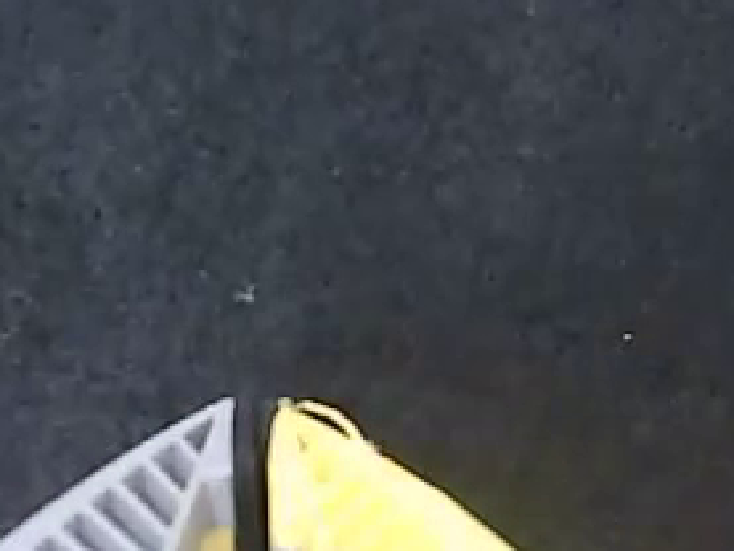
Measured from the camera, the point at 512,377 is 13.4 centimeters away.
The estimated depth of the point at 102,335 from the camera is 12.8 centimeters.
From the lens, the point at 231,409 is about 12.9 centimeters away.
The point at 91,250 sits 12.7 centimeters from the camera.
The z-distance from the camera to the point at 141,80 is 12.6 centimeters.
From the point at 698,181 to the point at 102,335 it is 6.7 centimeters.
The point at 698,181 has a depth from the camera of 13.4 centimeters.
